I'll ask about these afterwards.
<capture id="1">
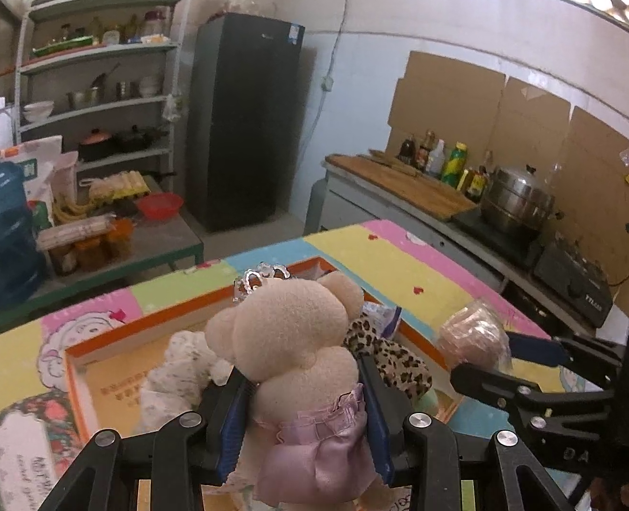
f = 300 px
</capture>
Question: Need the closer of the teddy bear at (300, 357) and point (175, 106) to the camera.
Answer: the teddy bear at (300, 357)

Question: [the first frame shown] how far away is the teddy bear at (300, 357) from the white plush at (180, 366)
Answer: 0.11 meters

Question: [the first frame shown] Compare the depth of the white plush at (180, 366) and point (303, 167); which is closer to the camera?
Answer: the white plush at (180, 366)

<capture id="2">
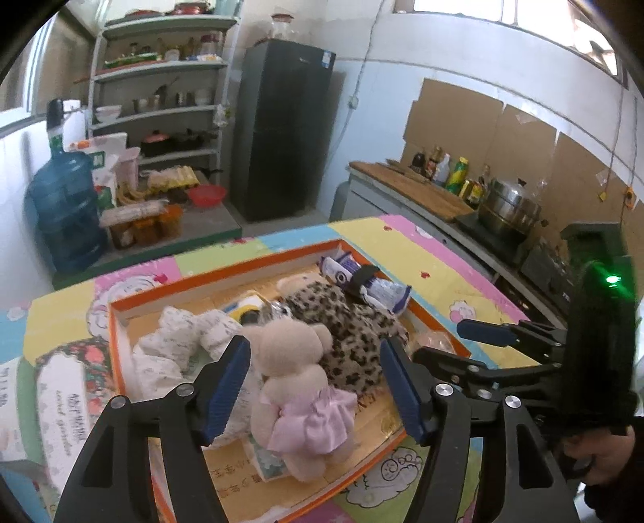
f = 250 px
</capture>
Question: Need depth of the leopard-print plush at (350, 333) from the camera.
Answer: 0.18 meters

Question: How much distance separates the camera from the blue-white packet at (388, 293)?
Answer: 0.26 meters

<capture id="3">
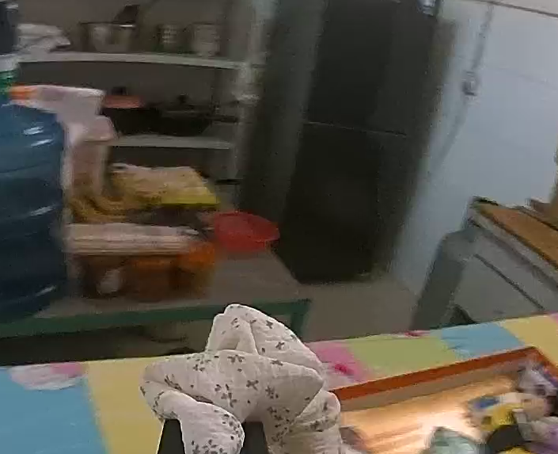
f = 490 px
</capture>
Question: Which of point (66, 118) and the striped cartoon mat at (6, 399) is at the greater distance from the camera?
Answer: point (66, 118)

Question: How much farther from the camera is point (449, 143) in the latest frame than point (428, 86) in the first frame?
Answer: 0.90 meters

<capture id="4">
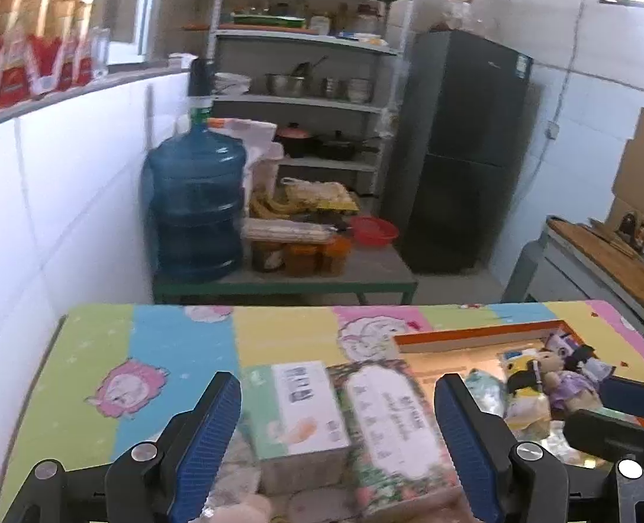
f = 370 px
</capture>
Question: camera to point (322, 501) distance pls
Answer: 0.25 meters

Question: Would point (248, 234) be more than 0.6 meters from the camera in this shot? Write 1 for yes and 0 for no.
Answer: 1

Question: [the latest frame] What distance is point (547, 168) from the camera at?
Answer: 1.81 meters

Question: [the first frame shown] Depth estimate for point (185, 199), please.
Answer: 2.13 meters

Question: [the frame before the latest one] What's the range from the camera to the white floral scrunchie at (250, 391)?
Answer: 0.11 meters

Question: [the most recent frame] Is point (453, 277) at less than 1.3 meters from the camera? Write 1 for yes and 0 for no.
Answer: 0

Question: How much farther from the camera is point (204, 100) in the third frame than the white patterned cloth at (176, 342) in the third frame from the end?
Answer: 2.07 meters

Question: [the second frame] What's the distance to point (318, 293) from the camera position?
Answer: 0.20 meters

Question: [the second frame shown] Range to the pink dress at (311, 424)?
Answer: 0.12 meters

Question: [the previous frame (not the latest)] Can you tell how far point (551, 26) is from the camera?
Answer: 1.63 meters

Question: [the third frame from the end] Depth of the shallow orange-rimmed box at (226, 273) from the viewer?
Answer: 0.26 meters

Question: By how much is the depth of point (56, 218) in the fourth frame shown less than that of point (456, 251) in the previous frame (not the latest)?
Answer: 1.31 meters

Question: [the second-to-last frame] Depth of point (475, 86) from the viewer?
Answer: 2.03 meters

